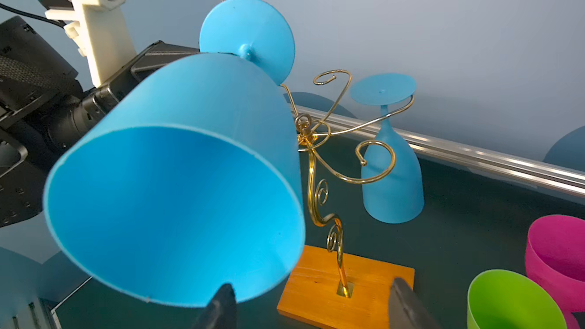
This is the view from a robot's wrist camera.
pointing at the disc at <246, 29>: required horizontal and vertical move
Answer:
Left 4.3 centimeters and up 4.8 centimeters
